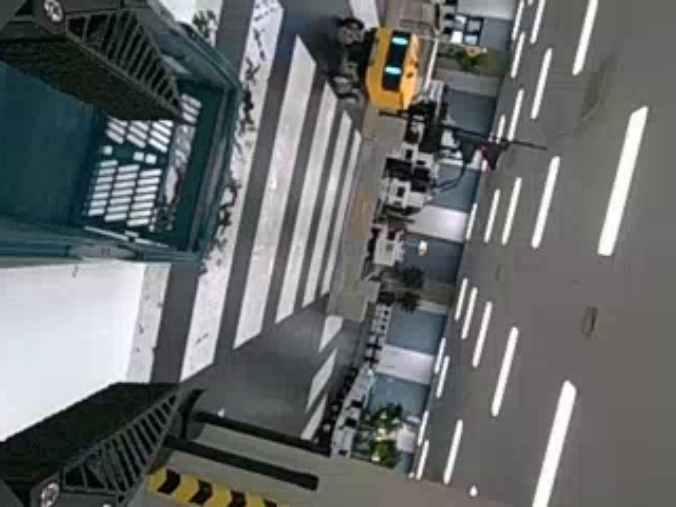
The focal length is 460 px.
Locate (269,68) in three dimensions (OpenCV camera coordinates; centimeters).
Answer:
(-41.8, -113.3, 280.4)

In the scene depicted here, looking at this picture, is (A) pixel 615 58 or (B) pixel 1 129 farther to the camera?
(A) pixel 615 58

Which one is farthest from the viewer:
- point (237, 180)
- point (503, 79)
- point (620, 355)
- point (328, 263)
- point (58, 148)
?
point (503, 79)

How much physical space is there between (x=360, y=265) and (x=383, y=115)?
8.277ft

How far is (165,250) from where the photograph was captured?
43.1cm

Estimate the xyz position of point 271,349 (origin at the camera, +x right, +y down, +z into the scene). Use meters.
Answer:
(-0.624, 0.907, 4.349)

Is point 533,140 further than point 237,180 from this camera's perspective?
Yes

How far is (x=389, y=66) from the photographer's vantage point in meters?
4.049

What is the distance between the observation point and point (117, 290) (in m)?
0.629

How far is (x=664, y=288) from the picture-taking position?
2818 millimetres

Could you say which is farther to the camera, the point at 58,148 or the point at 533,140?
the point at 533,140

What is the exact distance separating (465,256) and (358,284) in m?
6.965

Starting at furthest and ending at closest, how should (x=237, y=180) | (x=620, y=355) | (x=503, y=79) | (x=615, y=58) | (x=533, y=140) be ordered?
(x=503, y=79) → (x=533, y=140) → (x=615, y=58) → (x=620, y=355) → (x=237, y=180)

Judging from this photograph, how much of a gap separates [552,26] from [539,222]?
16.002 feet

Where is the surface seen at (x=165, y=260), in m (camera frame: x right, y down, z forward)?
(-0.160, 0.007, 0.432)

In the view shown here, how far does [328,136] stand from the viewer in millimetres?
4581

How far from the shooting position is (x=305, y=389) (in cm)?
662.3

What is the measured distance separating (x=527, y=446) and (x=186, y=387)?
3.733 meters

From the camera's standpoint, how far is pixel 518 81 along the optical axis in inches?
436.28

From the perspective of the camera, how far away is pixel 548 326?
4.956 metres

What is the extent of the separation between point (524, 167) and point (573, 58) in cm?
215.1

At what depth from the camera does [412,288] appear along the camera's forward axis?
50.949 ft

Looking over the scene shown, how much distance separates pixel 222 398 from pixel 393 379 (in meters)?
13.079
